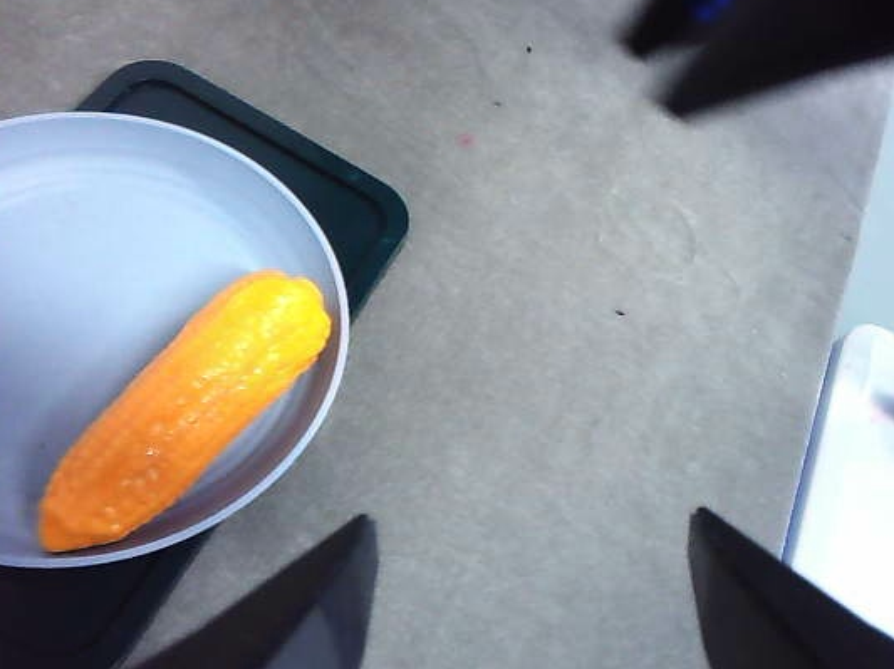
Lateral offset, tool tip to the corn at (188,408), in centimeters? 13 centimeters left
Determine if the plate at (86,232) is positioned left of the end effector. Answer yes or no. yes
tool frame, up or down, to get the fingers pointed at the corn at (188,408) down
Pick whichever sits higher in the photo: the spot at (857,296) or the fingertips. the spot at (857,296)
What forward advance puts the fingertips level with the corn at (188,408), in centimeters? 16 centimeters
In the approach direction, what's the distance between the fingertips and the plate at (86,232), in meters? 0.24 meters
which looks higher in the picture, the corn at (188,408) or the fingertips the corn at (188,408)
